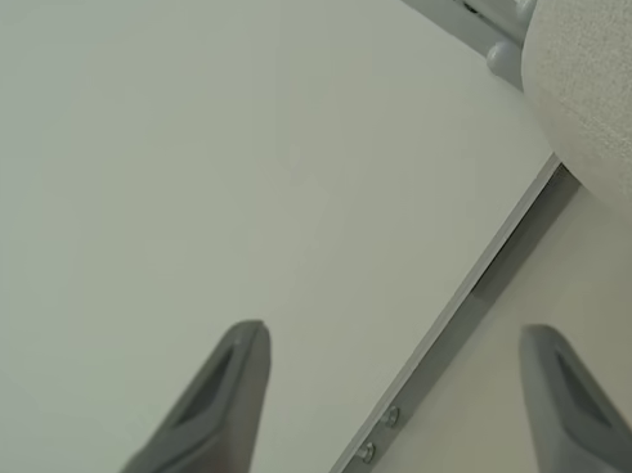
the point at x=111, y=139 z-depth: 812 mm
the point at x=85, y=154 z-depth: 818 mm
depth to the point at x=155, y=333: 923 mm
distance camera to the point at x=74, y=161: 820 mm
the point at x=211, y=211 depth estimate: 857 mm
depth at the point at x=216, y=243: 875 mm
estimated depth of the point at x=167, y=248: 873 mm
